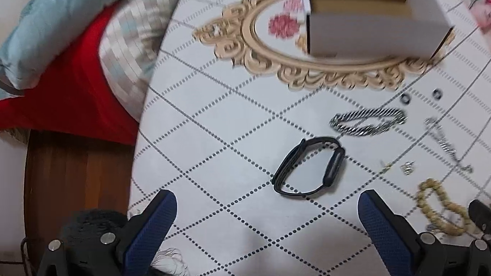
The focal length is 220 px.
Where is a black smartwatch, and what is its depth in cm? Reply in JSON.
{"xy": [291, 159], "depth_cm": 21.0}
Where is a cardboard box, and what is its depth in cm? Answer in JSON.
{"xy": [383, 22], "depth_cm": 18.9}
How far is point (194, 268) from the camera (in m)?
0.203
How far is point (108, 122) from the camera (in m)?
0.410
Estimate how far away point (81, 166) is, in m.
0.838
